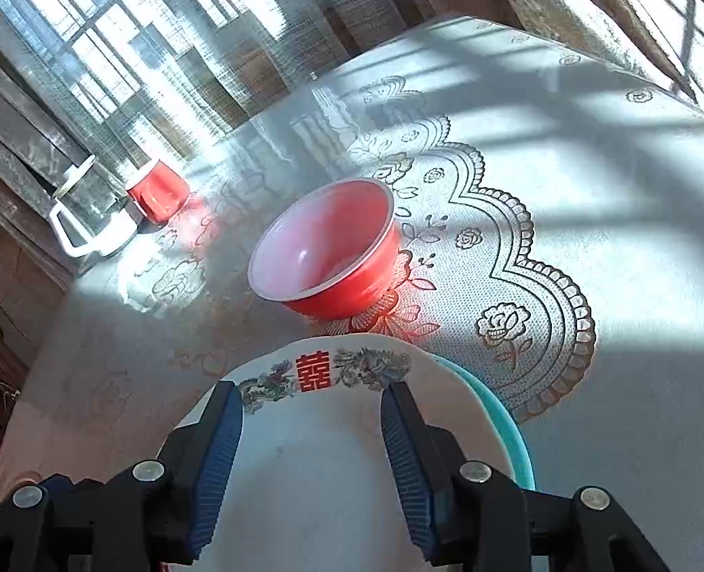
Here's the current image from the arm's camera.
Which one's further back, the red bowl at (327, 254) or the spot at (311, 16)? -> I think the spot at (311, 16).
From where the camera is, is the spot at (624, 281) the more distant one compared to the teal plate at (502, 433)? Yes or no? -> Yes.
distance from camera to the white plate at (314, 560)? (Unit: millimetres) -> Estimated at 166 millimetres.
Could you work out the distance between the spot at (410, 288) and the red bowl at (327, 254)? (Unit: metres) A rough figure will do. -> Just about 0.08 metres.
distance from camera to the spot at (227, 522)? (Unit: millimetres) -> Its depth is about 196 millimetres.
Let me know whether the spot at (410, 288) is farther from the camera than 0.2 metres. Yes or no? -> Yes.
